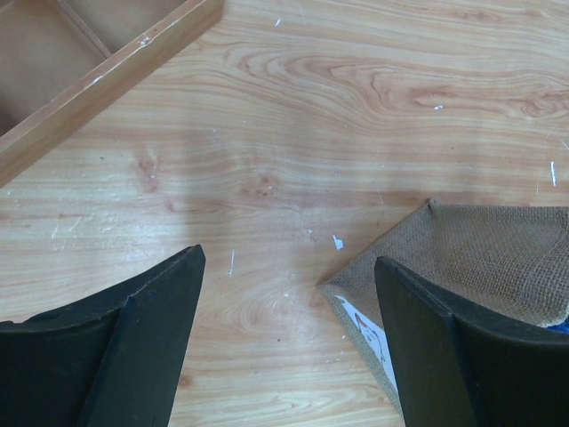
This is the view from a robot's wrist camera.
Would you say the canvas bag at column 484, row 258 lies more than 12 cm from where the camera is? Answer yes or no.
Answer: Yes
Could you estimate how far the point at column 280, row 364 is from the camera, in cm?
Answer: 30.1 cm
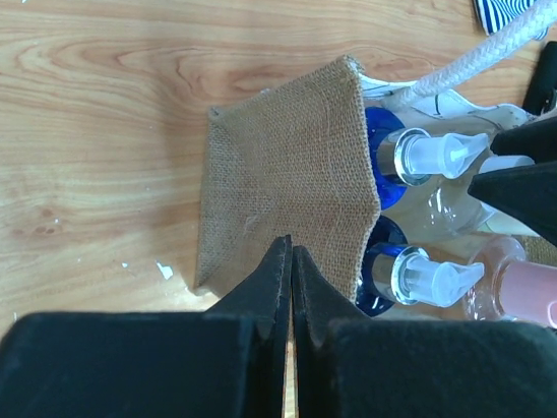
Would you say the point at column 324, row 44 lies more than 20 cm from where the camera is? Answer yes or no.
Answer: Yes
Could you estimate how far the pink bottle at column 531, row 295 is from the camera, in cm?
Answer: 19.2 cm
